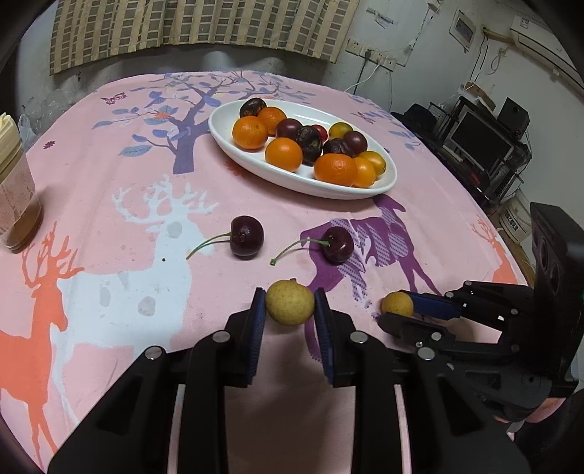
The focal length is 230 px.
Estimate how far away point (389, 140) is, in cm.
42.5
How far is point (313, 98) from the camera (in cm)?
49.4
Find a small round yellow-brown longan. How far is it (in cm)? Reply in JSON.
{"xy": [289, 302], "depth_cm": 10.6}
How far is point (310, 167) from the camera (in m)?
0.256
